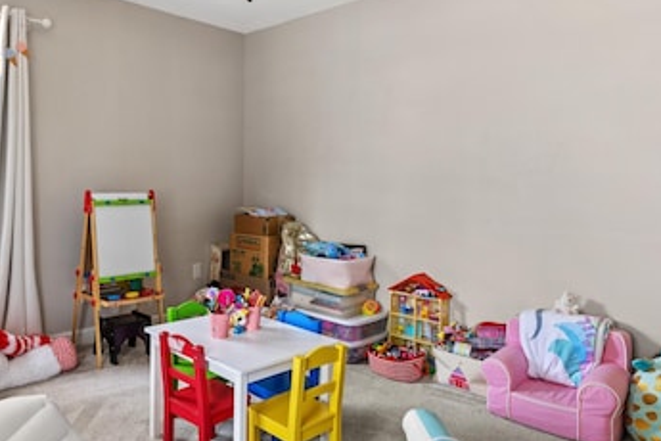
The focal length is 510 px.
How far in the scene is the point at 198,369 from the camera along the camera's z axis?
2068mm

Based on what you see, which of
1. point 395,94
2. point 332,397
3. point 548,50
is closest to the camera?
point 332,397

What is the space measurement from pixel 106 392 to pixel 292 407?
1481 millimetres

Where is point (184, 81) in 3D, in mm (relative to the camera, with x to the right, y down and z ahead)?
(-1289, -1225, 4283)

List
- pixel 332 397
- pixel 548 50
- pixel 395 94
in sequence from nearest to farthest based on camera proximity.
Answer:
pixel 332 397 < pixel 548 50 < pixel 395 94

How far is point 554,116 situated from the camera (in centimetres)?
329

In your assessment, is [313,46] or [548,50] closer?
[548,50]

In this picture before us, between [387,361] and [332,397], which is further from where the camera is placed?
[387,361]

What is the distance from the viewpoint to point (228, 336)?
2478 millimetres

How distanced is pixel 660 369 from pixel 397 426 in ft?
4.20

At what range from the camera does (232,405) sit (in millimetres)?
2236

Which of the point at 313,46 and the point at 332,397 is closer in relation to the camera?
the point at 332,397

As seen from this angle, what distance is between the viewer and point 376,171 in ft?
13.2

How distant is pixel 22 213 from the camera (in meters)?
3.16

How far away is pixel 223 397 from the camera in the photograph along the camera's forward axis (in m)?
2.27

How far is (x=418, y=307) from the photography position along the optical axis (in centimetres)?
378

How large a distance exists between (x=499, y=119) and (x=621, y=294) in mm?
1195

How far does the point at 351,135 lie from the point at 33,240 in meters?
2.51

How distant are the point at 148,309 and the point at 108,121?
5.16ft

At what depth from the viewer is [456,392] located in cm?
340

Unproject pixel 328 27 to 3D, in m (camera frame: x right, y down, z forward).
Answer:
(-0.04, -1.59, 4.18)

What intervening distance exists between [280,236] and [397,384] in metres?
1.56

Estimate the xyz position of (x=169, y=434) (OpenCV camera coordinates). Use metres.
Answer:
(-0.74, 0.95, 2.29)
